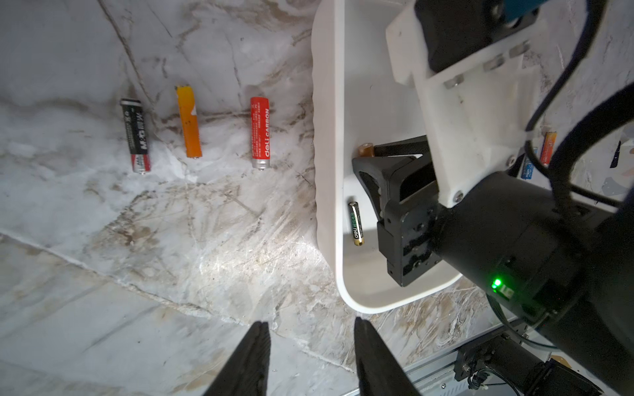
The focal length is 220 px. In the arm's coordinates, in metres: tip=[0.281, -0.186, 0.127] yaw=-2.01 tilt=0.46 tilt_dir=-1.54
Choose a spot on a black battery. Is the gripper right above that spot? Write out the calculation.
Black battery: pixel (356, 223)
Spot straight below the gripper: (260, 232)
Error right in the image ≈ 0.091 m
Error up in the image ≈ 0.000 m
Image right, in the arm's axes = (cos(yaw), sin(yaw)) = (cos(-2.01), sin(-2.01)) = (-0.425, -0.905)
Image up, in the arm's axes = (-sin(yaw), cos(yaw)) = (0.905, -0.425)
Move = error right · image right + error up · image up = 0.091 · (-0.425, -0.905) + 0.000 · (0.905, -0.425) = (-0.039, -0.082) m
Target = tip + move = (0.281, -0.186) + (-0.039, -0.082) = (0.242, -0.268) m
Length of the move = √((-0.039)² + (-0.082)²) = 0.091 m
Lined up (within 0.02 m)? 0.091 ≥ 0.02, so no
